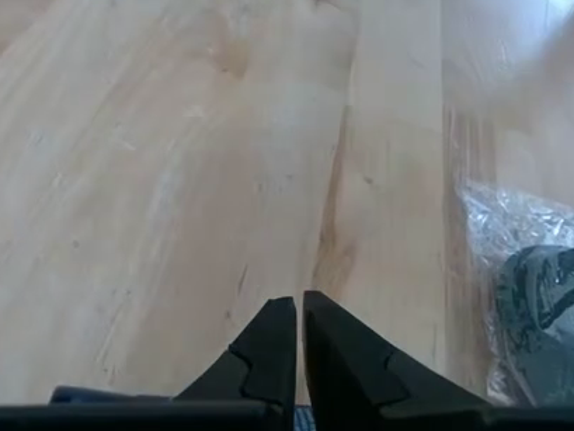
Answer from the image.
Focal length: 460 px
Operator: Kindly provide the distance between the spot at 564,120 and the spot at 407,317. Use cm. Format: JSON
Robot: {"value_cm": 16.0}
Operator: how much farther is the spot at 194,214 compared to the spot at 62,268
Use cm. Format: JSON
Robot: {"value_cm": 2.3}
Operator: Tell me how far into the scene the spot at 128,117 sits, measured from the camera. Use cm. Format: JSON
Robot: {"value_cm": 17.0}
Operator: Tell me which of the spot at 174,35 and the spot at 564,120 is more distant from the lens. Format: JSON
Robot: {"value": "spot at 564,120"}
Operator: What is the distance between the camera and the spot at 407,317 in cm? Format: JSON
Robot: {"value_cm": 15.1}
